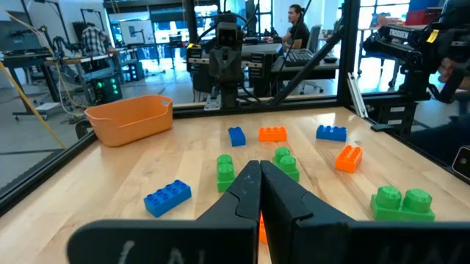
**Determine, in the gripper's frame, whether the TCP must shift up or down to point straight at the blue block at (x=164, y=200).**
down

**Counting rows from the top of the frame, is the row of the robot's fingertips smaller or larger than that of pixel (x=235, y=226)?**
smaller

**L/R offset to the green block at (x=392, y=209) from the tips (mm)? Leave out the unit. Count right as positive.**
+186

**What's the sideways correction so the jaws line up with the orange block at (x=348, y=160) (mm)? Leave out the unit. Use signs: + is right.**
+181

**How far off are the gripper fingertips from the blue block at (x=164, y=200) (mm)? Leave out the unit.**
271

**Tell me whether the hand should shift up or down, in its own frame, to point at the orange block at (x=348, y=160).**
down

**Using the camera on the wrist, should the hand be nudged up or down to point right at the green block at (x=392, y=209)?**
down

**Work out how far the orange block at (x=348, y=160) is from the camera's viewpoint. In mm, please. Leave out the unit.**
409

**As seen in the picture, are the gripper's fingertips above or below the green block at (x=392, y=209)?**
above

